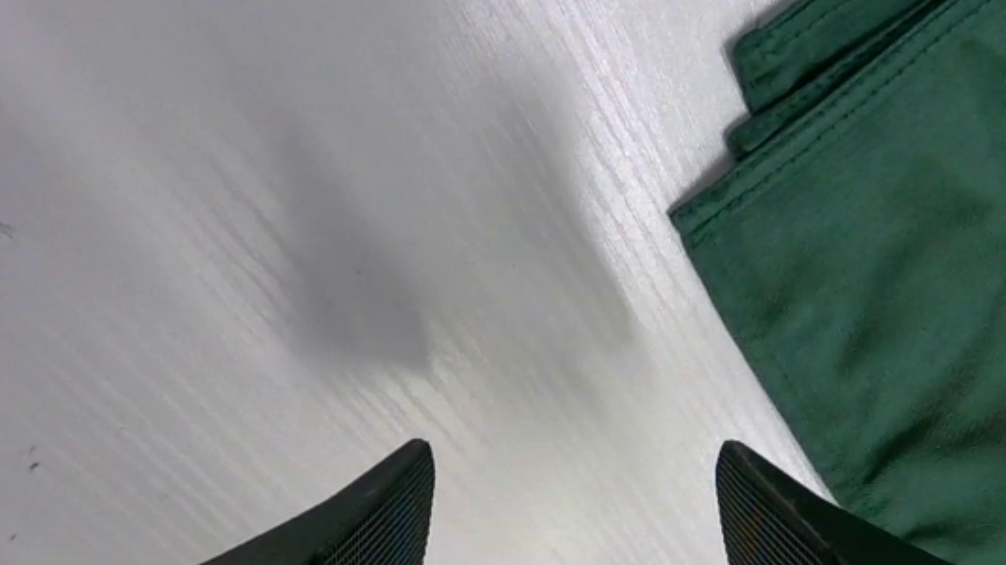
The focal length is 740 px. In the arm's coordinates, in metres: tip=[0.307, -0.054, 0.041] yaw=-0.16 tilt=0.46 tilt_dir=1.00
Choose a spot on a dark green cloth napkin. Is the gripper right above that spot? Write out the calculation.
Dark green cloth napkin: at (941, 243)
Where the gripper would land: (548, 390)
Offset right in the image ≈ 0.097 m
Offset up in the image ≈ 0.031 m
Image right, in the arm's axes = (cos(yaw), sin(yaw)) = (cos(-0.16), sin(-0.16)) = (0.987, -0.159)
Image up, in the arm's axes = (-sin(yaw), cos(yaw)) = (0.159, 0.987)
Move = offset right · image right + offset up · image up = 0.097 · (0.987, -0.159) + 0.031 · (0.159, 0.987) = (0.101, 0.015) m
Goal = tip + move = (0.307, -0.054) + (0.101, 0.015) = (0.408, -0.039) m
Length of the move = √(0.101² + 0.015²) = 0.102 m
Lined up (within 0.02 m)? 0.102 ≥ 0.02, so no
